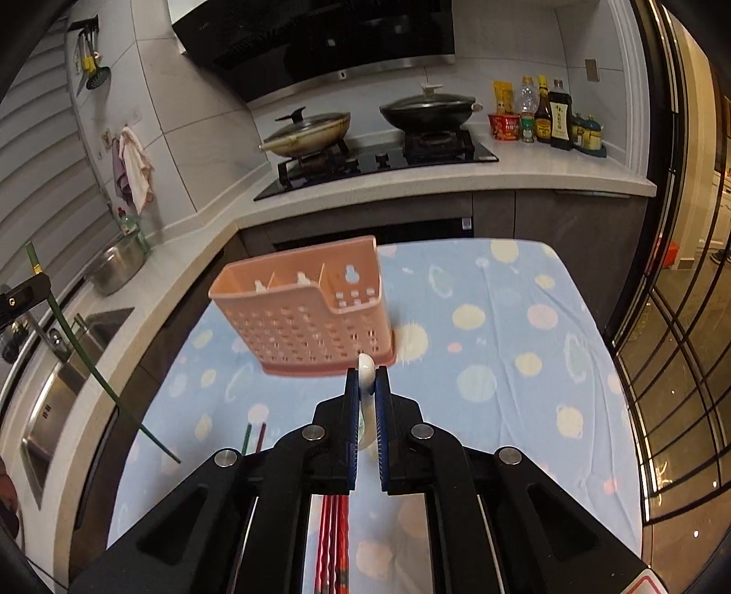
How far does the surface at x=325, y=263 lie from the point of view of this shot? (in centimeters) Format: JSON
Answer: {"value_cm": 31.0}
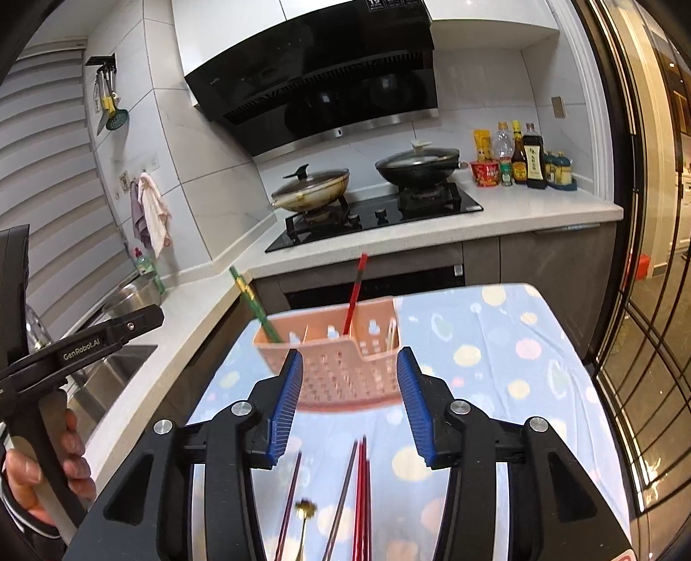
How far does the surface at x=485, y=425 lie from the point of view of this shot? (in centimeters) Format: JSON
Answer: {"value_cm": 6.4}
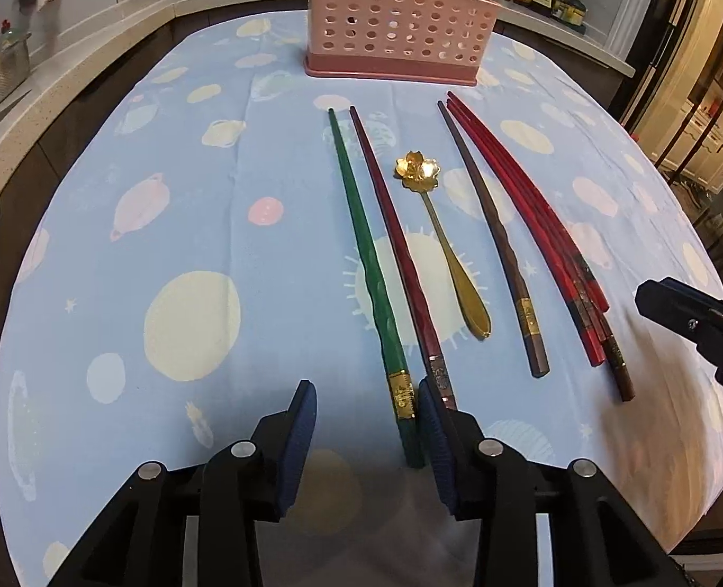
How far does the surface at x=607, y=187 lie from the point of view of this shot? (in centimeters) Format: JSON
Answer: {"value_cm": 22.8}
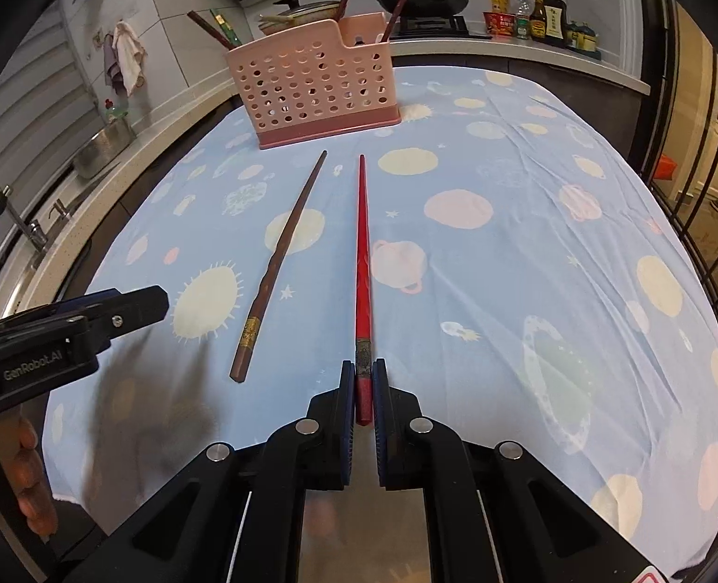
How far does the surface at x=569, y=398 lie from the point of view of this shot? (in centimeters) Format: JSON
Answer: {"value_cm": 10.5}
